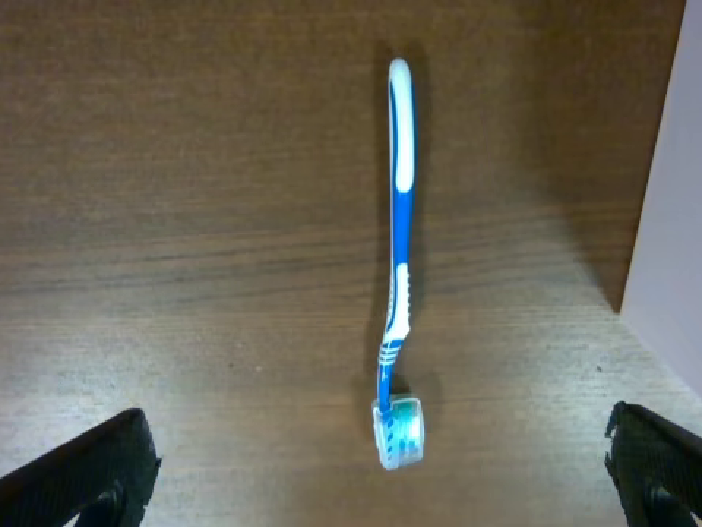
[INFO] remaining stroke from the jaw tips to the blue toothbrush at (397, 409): 4.2 in
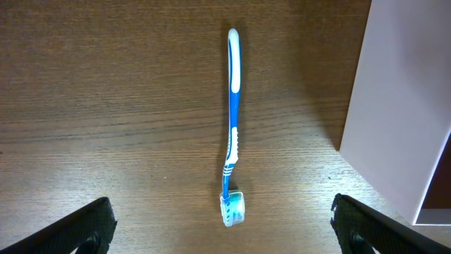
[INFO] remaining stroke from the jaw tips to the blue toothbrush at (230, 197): 4.2 in
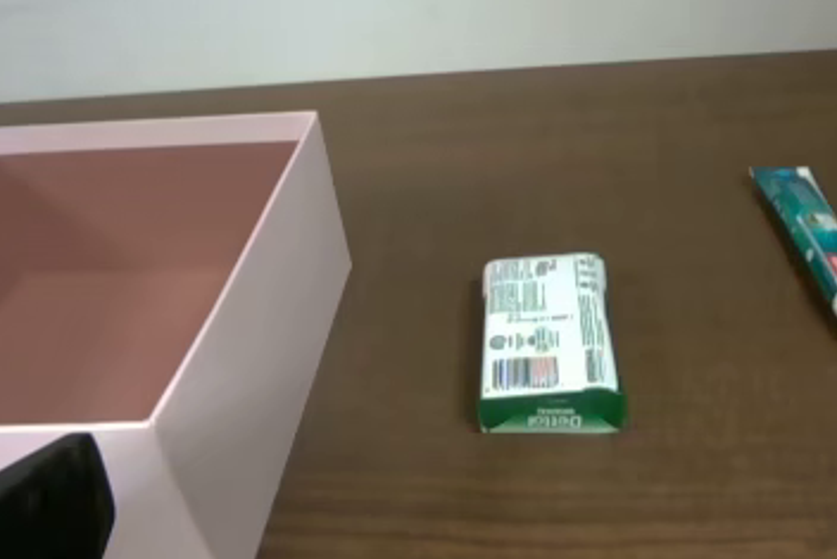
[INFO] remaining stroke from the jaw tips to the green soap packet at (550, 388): 6.4 in
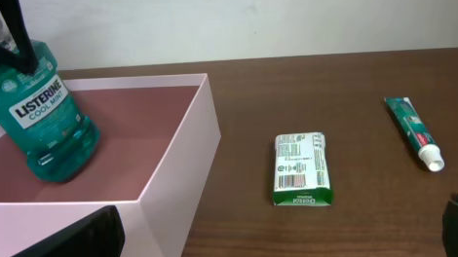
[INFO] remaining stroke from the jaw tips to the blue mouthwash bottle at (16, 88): 7.4 in
